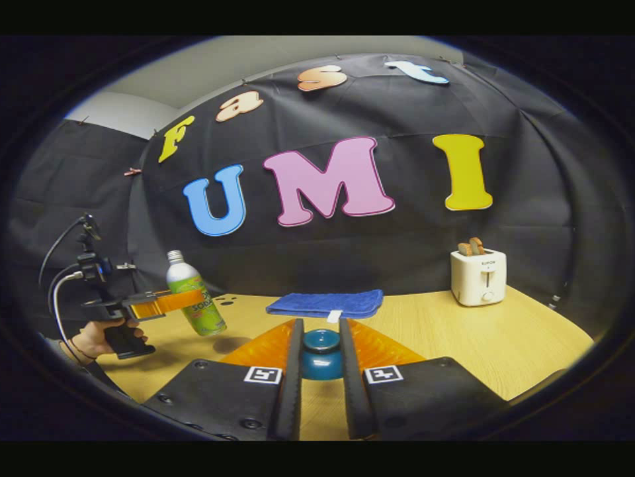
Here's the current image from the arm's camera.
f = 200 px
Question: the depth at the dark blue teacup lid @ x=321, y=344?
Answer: Roughly 10.6 cm.

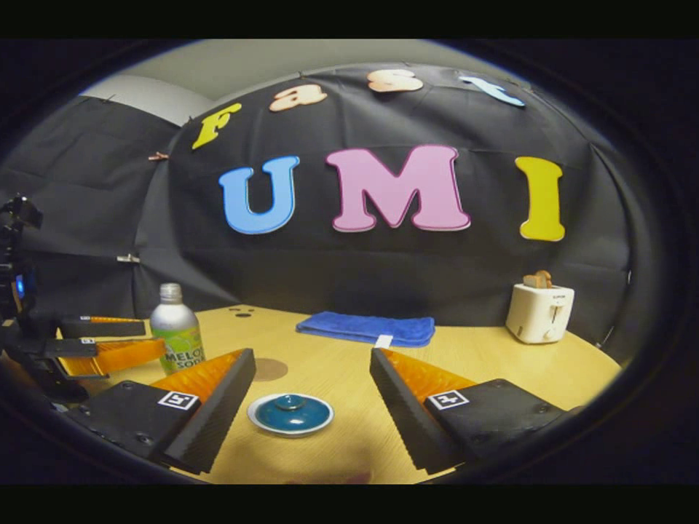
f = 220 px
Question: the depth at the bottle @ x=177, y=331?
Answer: Roughly 16.9 cm.

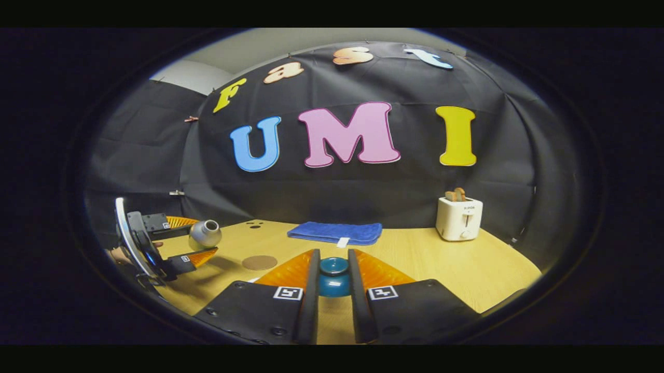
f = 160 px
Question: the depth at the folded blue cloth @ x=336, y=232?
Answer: Roughly 55.7 cm.

